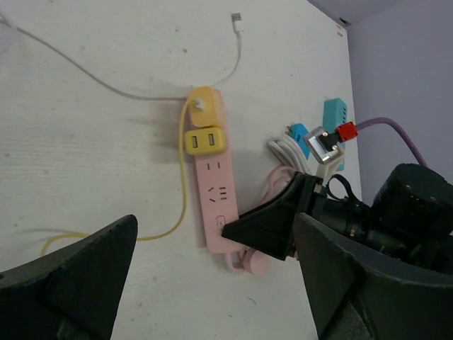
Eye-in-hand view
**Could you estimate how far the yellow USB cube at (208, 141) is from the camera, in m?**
roughly 0.293 meters

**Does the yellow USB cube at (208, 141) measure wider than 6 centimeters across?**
no

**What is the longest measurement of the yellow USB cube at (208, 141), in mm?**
roughly 43 millimeters

